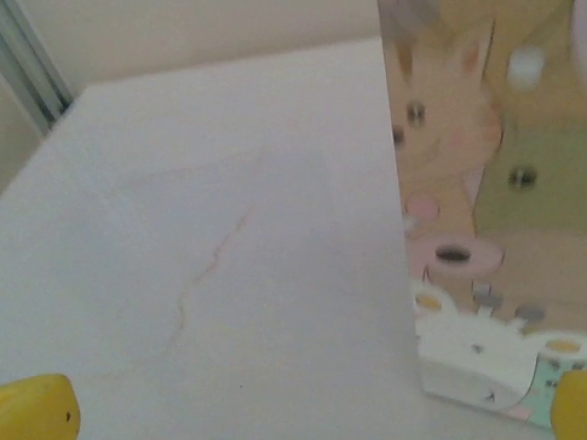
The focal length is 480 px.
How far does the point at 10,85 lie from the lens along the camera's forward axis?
1.526 feet

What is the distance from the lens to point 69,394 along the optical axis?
0.308ft

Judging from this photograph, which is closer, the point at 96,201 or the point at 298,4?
the point at 96,201

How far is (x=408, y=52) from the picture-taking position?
89 millimetres

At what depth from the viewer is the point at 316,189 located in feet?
0.957

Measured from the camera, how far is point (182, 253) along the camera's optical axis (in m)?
0.275

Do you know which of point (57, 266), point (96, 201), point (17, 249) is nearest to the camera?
point (57, 266)

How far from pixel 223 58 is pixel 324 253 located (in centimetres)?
29.5

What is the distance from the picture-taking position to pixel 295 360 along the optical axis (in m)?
0.209

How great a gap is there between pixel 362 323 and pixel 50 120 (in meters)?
0.423

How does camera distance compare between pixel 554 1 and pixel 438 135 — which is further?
pixel 438 135

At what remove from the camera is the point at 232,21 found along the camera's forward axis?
0.445 m

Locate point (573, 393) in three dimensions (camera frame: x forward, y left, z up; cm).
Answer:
(8.5, -5.1, -3.2)

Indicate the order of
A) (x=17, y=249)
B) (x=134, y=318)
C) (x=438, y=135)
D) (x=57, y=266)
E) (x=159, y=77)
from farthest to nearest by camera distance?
(x=159, y=77) > (x=17, y=249) > (x=57, y=266) > (x=134, y=318) > (x=438, y=135)

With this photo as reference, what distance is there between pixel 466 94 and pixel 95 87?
46.7 centimetres

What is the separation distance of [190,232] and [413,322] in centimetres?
14.3

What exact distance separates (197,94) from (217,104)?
1.26 inches

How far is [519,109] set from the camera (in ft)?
0.287

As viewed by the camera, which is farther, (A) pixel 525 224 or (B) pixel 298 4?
(B) pixel 298 4

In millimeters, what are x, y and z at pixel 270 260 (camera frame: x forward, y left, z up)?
(257, 12, -22)

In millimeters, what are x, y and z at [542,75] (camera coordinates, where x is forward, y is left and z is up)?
(81, -43, 25)

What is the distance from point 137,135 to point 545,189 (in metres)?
0.346

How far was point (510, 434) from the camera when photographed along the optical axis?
0.169 meters
